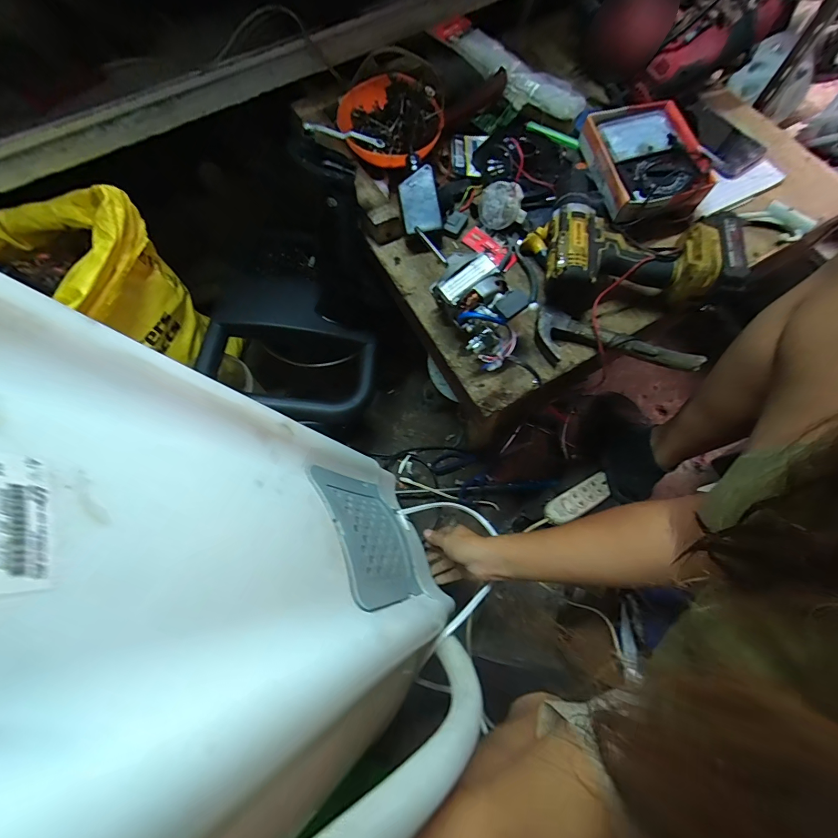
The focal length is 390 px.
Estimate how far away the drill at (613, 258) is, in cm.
48.9
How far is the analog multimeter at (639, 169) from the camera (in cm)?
53.6
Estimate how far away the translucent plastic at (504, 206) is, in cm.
54.0
